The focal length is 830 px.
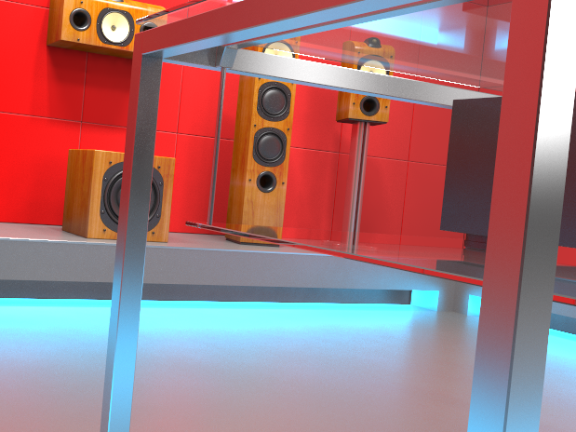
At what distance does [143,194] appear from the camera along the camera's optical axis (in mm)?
862

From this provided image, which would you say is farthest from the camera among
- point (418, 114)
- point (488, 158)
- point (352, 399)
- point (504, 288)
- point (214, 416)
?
point (418, 114)

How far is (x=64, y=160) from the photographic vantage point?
150 inches

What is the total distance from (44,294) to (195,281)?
610 millimetres

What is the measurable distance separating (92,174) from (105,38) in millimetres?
731

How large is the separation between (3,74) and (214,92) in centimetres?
107

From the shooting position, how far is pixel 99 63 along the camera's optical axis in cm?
387

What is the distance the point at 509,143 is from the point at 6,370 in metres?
1.88

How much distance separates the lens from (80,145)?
386 cm

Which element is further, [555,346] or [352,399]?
[555,346]

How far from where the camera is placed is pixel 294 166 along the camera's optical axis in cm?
451

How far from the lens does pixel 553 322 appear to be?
3867 mm

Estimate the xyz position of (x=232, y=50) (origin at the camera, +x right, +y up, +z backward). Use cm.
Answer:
(-6, 18, -88)

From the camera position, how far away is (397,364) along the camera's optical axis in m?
2.67

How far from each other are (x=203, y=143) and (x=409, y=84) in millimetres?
3223

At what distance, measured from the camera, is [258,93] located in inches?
148

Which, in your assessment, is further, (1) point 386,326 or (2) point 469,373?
(1) point 386,326

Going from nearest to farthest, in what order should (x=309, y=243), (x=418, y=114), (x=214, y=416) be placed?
(x=309, y=243) → (x=214, y=416) → (x=418, y=114)

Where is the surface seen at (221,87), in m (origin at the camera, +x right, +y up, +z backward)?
(-0.07, 0.14, -0.89)

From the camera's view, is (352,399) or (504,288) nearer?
(504,288)

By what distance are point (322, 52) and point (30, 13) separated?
10.1 ft

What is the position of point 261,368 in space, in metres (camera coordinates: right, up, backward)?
(-0.08, -0.44, -2.40)

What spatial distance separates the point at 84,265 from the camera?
3099 millimetres
